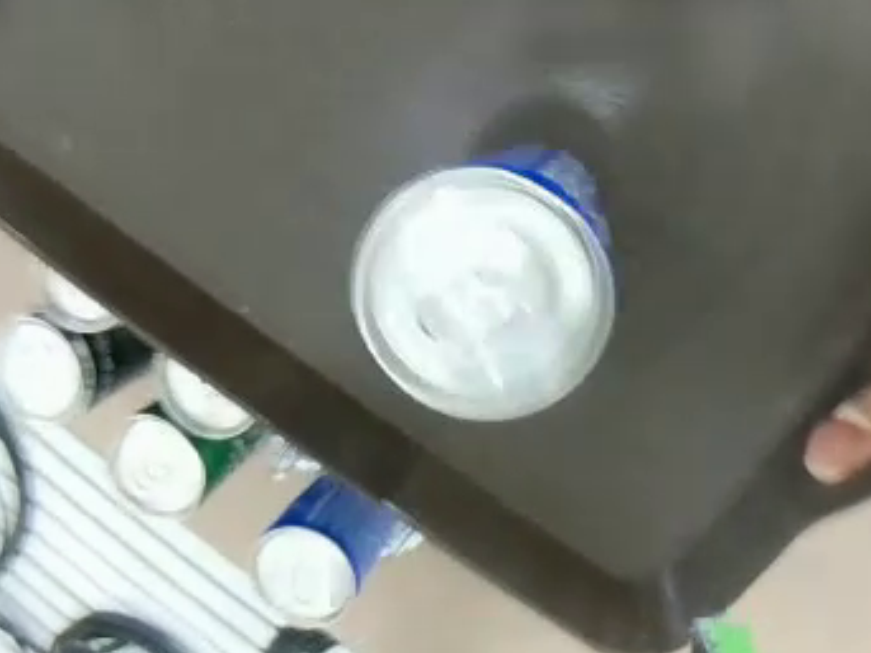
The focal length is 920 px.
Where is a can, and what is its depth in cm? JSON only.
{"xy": [318, 552], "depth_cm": 40.3}
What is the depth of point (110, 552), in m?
0.771
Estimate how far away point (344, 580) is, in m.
0.408
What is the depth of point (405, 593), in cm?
56.8
